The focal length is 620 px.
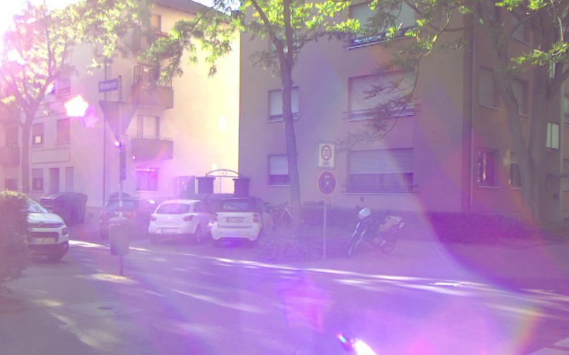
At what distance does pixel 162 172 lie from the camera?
34.6 meters

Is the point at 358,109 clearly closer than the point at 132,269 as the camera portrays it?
No

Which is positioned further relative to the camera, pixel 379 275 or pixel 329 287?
pixel 379 275

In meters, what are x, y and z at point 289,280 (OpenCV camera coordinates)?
(0.05, 1.74, 10.99)

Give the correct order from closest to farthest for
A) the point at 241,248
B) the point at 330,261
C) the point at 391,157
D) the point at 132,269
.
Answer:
the point at 132,269 → the point at 330,261 → the point at 241,248 → the point at 391,157

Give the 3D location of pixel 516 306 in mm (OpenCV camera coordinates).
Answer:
(3043, 1666, 8889)

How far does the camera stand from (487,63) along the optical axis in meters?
24.4

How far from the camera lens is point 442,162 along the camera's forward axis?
23.4 m

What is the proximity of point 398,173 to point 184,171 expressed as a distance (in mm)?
14745

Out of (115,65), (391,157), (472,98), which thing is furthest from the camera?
(115,65)

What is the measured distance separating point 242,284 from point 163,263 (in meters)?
3.83

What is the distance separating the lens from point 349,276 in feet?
39.2

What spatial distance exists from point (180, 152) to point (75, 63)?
25.7ft

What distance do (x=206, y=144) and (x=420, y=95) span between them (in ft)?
53.8

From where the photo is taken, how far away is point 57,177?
3673 cm

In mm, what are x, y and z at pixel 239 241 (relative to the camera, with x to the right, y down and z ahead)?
(-1558, 2050, 20534)

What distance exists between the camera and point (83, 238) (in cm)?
2132

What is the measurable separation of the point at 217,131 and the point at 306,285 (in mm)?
28288

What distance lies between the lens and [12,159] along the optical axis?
38513 millimetres

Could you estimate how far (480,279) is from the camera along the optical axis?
38.2ft

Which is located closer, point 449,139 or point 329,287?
point 329,287

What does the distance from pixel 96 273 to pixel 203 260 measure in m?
4.54

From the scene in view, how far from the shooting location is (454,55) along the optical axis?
2326 centimetres
